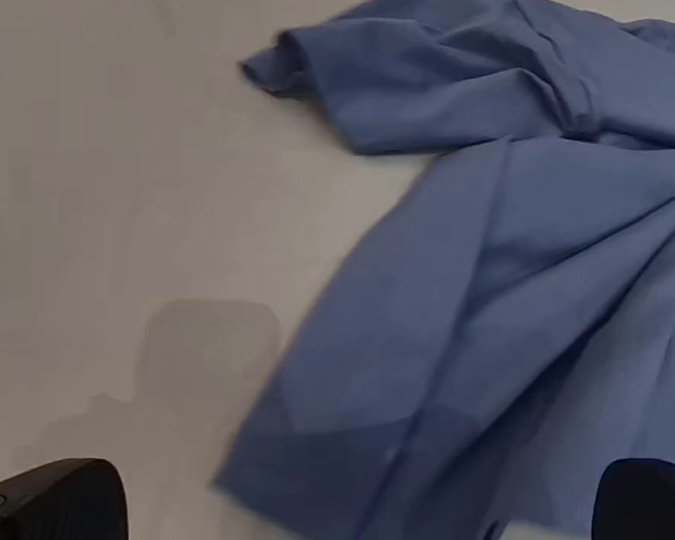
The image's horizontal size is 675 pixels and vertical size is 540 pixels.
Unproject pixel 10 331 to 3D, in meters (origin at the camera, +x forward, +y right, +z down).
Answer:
(0.138, -0.126, 0.025)

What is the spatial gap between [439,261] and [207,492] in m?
0.12

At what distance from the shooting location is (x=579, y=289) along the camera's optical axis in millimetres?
178

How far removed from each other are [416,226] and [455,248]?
19 mm

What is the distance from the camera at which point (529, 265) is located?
188mm

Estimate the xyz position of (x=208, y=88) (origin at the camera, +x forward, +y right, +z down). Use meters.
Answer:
(0.200, -0.065, -0.090)

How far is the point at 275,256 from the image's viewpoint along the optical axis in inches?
6.72

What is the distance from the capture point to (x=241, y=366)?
0.15 metres

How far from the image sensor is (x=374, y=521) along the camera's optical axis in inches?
5.56

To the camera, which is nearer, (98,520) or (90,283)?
(98,520)

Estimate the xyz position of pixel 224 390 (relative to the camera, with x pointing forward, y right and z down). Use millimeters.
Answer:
(148, -40, 43)

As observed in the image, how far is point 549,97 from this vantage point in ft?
0.71

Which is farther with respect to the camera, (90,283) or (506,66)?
(506,66)

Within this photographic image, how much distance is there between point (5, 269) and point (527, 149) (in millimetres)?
244

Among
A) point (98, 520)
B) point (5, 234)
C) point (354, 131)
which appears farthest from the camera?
point (354, 131)

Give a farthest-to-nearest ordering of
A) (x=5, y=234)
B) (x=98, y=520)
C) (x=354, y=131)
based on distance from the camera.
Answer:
(x=354, y=131) > (x=5, y=234) > (x=98, y=520)

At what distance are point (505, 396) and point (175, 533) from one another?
0.431 ft

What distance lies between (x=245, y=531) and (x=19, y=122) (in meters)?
0.21

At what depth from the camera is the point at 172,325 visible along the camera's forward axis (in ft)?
0.50

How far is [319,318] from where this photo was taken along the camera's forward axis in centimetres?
16.2

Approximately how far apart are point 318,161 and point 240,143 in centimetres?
3.6

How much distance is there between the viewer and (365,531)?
0.14 metres

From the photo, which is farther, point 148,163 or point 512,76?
point 512,76
